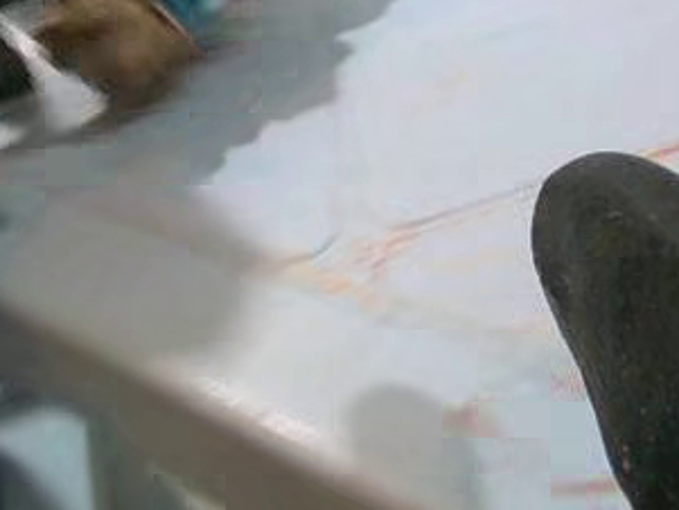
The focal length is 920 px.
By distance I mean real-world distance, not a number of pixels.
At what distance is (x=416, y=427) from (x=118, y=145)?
11.7 centimetres

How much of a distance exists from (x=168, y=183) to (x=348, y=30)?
0.239 feet

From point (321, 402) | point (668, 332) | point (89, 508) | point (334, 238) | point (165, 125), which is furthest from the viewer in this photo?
point (89, 508)

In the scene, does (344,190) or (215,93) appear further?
(215,93)

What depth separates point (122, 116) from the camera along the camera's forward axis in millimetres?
238

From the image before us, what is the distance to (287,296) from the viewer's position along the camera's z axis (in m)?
0.176

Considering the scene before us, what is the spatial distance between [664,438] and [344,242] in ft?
0.341

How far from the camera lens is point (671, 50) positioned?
209mm

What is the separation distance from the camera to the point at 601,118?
196 mm

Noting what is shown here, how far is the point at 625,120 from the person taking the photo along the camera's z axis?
194 millimetres

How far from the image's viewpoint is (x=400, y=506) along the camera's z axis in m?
0.138

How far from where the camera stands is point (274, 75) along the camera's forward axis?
0.238 metres

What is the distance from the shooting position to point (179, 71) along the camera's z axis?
25.0cm

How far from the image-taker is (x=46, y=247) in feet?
0.660

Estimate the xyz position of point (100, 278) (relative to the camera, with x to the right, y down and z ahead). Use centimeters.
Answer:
(-5.0, 0.5, 19.0)

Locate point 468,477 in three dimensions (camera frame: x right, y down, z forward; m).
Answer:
(0.017, 0.031, 0.140)

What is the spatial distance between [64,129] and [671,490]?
0.628 ft

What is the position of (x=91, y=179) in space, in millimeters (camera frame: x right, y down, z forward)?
(-61, -18, 219)

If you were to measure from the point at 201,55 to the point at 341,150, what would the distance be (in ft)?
0.228

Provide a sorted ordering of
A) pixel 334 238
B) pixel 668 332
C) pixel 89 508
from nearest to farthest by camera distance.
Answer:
pixel 668 332, pixel 334 238, pixel 89 508

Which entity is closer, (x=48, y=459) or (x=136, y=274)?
(x=136, y=274)

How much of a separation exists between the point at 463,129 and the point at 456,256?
0.041 m

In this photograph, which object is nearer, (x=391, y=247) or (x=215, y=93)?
(x=391, y=247)
